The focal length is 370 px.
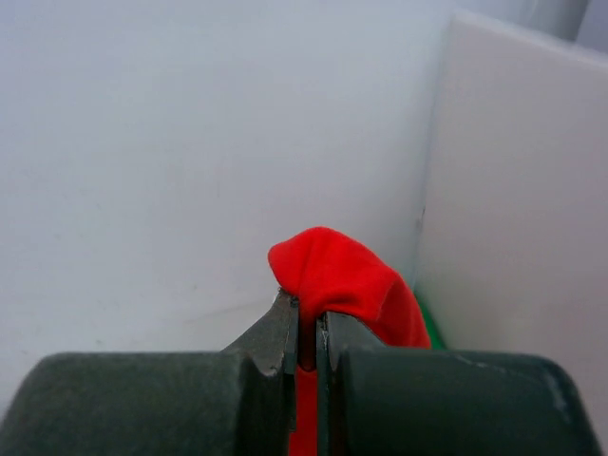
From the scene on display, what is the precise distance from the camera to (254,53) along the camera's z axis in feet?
1.167

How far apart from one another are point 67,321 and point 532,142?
0.597 m

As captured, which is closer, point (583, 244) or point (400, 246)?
point (583, 244)

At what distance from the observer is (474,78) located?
371mm

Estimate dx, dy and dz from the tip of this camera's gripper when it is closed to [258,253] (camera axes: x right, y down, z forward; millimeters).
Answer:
(-66, 8, 364)

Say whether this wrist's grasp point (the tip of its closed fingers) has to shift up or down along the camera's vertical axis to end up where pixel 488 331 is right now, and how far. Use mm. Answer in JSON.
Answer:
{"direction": "down", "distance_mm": 94}

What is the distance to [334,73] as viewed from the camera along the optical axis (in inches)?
15.13

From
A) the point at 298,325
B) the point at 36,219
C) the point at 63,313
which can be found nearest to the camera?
the point at 298,325

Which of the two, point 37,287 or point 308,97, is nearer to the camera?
point 308,97

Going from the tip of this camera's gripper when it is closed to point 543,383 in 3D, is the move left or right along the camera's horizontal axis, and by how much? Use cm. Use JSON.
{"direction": "right", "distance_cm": 2.3}

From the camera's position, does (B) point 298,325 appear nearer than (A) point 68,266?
Yes

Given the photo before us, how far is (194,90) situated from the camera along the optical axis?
0.364 metres

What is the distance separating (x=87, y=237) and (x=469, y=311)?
47.6cm

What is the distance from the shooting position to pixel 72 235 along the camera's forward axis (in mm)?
436

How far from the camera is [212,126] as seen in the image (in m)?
0.391

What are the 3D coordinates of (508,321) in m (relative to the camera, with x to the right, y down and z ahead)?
(0.213, 0.097, 0.394)

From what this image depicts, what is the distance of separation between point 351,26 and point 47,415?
39.7 centimetres

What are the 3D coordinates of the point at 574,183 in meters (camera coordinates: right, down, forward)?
(0.202, -0.035, 0.281)

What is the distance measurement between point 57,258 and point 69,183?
0.113m

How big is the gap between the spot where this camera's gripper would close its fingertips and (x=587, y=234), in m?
0.249

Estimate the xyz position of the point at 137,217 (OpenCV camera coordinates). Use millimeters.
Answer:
(-202, -16, 439)

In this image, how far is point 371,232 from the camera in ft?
1.740

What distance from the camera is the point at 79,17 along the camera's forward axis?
309mm

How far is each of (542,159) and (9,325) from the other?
65.3cm

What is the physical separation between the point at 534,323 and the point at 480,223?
11.5cm

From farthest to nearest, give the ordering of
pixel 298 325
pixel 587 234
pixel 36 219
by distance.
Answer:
pixel 36 219 → pixel 587 234 → pixel 298 325

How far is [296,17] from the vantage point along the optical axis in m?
0.344
